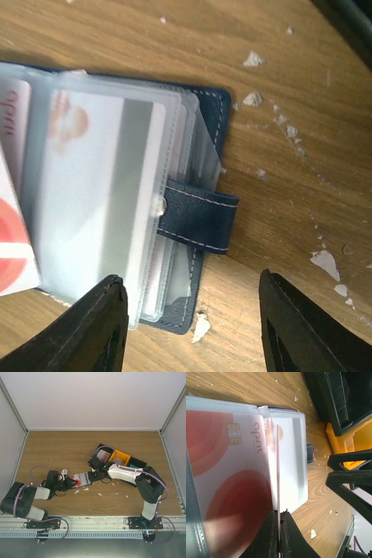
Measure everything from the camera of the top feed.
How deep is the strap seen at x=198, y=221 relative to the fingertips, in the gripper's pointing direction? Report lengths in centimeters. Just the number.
2.7
